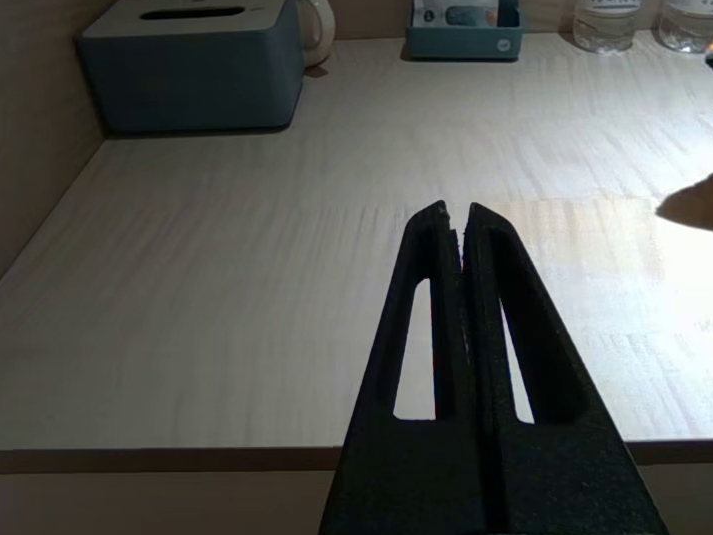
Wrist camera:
The range offset of point x=243, y=72 beyond point x=609, y=373 is 7.7 inches.
The real-world distance between point x=33, y=68 and point x=243, y=72 is approximately 5.9 inches.
The depth at point x=441, y=157 is 20.2 inches.
Looking through the camera, point x=33, y=68 is about 18.7 inches away.
The range from the camera to point x=376, y=2 is 27.3 inches.
The distance from point x=33, y=198 to point x=609, y=373 is 15.9 inches.
In this photo, of point x=202, y=522 and point x=33, y=198, the more distant one is point x=33, y=198.
